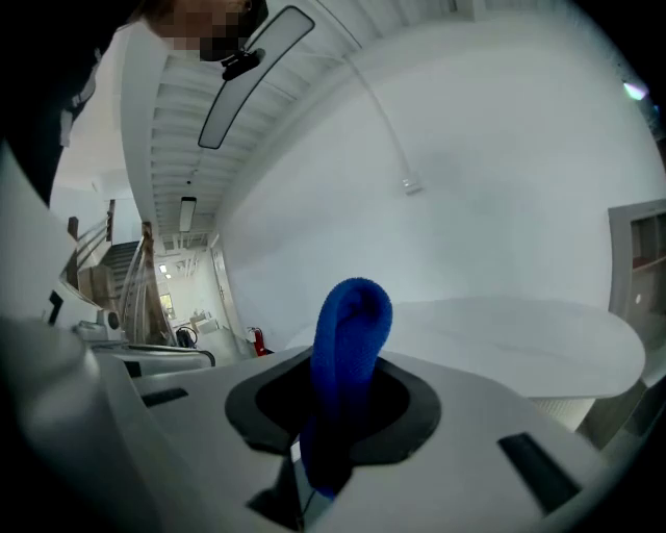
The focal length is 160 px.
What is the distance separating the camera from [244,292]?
218.4cm

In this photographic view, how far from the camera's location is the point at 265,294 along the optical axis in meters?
1.73

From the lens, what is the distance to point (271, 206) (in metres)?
1.41

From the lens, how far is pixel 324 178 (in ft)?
3.20

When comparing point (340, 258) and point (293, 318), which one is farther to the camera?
point (293, 318)

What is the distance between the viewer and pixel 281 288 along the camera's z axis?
1.49 meters

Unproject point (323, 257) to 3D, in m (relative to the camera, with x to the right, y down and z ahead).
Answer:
(-0.078, -0.068, 1.091)

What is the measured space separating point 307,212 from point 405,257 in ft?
2.48

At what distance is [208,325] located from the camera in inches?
162.20

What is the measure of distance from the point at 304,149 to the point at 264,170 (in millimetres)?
623

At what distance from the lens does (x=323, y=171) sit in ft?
3.18

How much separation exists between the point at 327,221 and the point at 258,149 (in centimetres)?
141.4

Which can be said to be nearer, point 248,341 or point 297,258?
point 297,258

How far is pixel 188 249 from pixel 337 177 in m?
4.92

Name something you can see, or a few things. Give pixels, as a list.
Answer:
- cloth [352,323]

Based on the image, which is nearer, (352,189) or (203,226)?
(352,189)

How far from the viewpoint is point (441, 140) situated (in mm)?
520

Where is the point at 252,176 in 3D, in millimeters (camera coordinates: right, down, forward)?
(-974, -1082, 1591)
